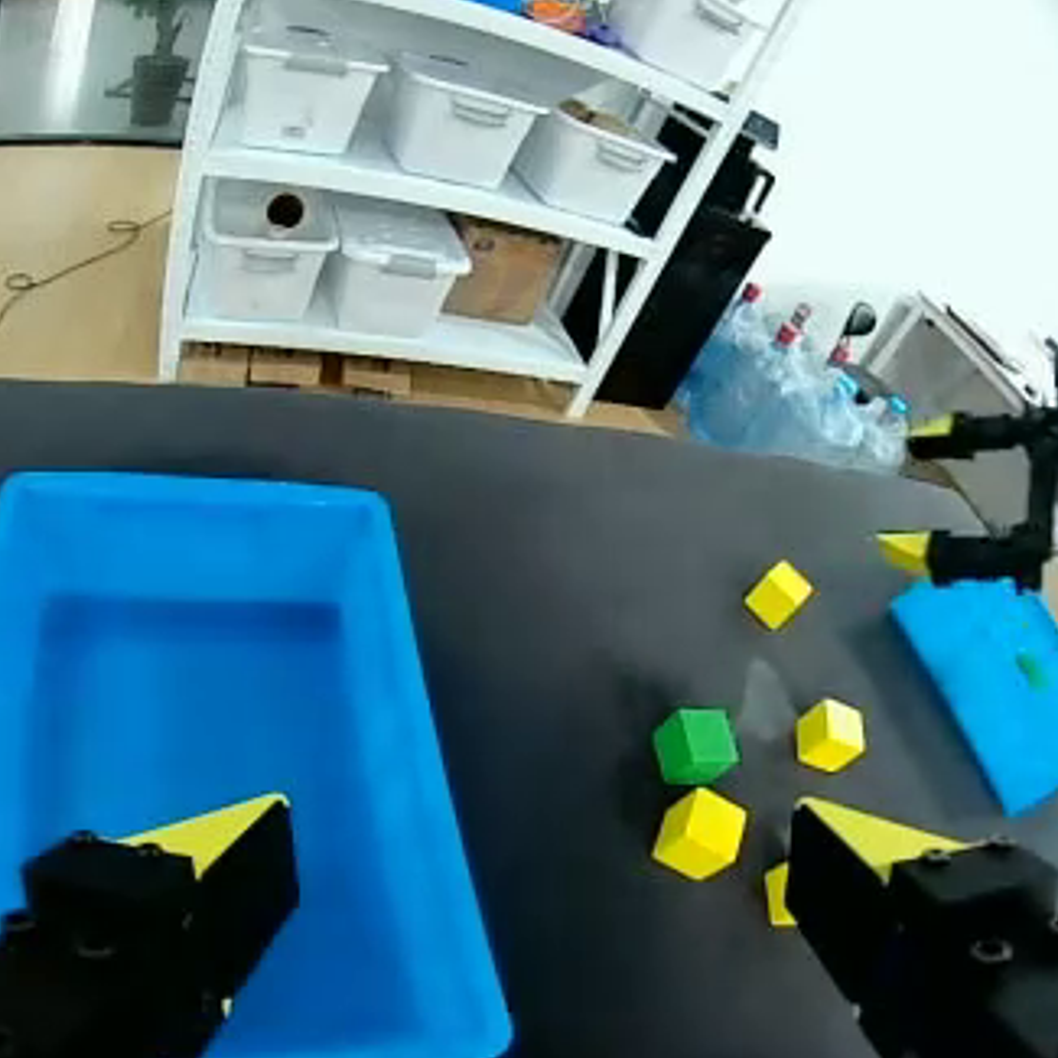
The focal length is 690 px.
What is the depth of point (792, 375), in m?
1.826
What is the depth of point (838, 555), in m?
0.569
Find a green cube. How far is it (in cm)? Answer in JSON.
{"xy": [691, 747], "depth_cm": 32.9}
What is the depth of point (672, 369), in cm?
204.4
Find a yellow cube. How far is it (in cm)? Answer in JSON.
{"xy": [698, 828], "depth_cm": 29.5}
